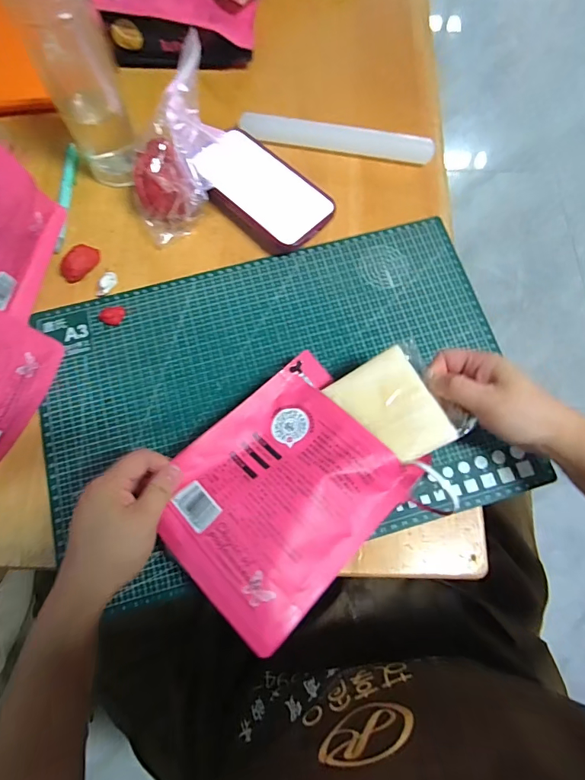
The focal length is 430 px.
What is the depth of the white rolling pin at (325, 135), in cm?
49.5
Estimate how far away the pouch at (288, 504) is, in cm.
34.3
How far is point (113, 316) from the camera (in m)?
0.427
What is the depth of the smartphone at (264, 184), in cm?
46.0
